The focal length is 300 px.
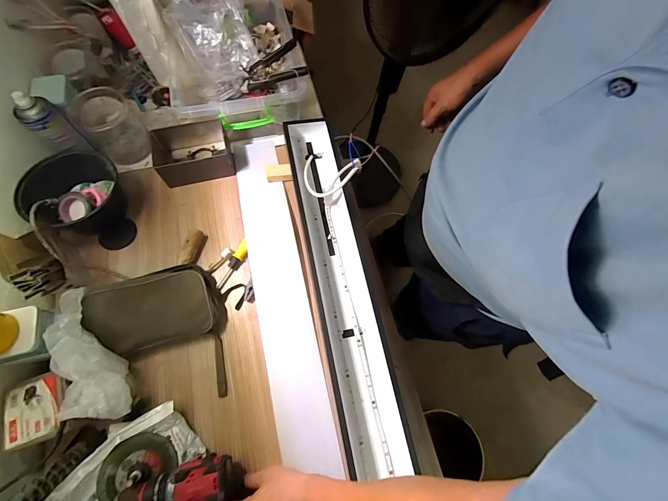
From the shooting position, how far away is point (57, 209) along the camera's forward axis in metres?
0.57

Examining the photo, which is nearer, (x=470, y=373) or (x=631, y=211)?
(x=631, y=211)

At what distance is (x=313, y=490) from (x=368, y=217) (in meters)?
1.21

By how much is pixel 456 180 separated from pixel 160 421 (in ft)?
1.79

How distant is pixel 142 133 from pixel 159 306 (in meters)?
0.45

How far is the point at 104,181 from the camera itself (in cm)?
60.7

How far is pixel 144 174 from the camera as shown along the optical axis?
658 mm

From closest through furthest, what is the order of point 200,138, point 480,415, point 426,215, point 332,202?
point 426,215, point 332,202, point 200,138, point 480,415

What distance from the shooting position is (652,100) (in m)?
0.16

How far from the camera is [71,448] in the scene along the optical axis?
43.8 cm

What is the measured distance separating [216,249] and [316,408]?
0.35 meters

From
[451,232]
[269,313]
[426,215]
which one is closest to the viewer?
[451,232]

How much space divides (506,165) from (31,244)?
725 mm

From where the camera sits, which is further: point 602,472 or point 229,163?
point 229,163

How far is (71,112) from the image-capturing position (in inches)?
25.13

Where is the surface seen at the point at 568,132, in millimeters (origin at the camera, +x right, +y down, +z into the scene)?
(162, -81, 210)

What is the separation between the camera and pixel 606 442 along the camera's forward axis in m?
0.18

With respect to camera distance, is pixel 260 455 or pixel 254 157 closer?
pixel 260 455

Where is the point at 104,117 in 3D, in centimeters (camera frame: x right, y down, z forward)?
(-51.7, -29.9, 68.4)

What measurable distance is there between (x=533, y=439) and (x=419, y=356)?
437mm

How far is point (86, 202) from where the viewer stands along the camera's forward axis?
563 mm

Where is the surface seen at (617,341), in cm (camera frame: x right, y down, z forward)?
(16.1, 5.2, 17.3)

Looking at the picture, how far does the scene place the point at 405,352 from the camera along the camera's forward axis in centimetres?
125.0
